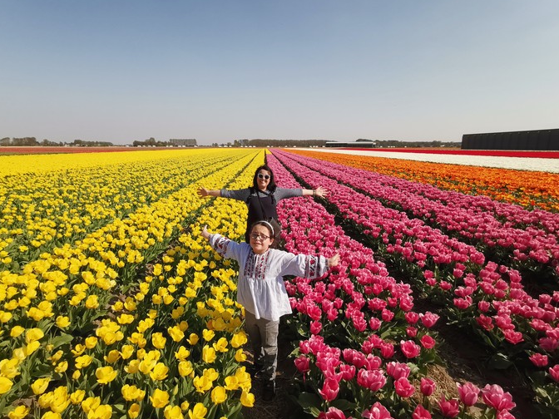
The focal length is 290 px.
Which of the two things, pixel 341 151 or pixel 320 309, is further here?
pixel 341 151

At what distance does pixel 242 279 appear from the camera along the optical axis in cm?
296

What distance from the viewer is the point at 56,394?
1911 mm

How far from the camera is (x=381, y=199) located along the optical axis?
10783mm

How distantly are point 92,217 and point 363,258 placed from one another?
6379 mm

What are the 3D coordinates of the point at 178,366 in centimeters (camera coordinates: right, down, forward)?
(-88, 135, 249)

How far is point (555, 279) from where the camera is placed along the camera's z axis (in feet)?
17.3

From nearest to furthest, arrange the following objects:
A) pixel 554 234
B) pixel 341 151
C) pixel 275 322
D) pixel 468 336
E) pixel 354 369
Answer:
1. pixel 354 369
2. pixel 275 322
3. pixel 468 336
4. pixel 554 234
5. pixel 341 151

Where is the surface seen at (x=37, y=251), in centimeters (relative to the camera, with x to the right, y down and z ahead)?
(-420, 73, 472)

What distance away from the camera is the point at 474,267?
5185 millimetres

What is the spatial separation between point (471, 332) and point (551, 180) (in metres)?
13.5

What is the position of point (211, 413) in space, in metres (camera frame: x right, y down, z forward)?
(-0.52, 1.53, 2.20)

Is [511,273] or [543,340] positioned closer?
[543,340]

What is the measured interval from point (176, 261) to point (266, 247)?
2.78 m

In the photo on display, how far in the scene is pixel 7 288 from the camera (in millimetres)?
3311

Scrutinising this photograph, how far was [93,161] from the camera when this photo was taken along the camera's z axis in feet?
75.7

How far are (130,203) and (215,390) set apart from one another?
7823 millimetres

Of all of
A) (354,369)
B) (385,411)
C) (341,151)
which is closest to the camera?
(385,411)

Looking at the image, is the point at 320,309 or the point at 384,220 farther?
the point at 384,220

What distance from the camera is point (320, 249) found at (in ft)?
16.5

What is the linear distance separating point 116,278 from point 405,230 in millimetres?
5643

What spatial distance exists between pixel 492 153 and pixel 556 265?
145 ft

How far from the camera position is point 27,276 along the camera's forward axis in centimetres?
328
